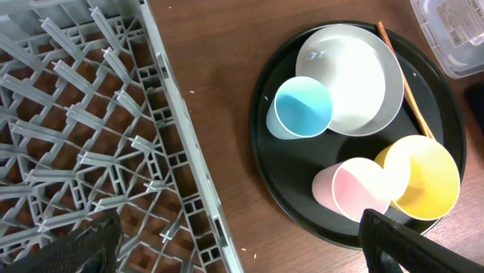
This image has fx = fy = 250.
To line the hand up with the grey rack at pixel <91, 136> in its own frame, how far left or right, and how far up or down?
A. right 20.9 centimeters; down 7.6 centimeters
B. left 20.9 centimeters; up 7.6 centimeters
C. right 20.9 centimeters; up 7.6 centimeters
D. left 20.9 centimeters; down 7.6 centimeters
D
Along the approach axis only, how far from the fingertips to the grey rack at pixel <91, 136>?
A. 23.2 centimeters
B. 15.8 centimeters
A
